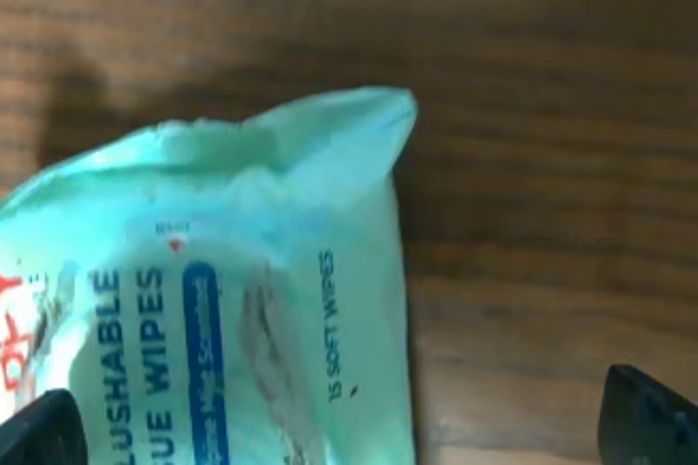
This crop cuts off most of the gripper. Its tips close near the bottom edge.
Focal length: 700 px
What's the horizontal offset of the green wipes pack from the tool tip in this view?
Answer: About 20 millimetres left, I think.
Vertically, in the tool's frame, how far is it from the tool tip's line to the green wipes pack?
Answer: 21 millimetres up in the wrist view.
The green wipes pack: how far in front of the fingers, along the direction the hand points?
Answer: Still 7 millimetres.
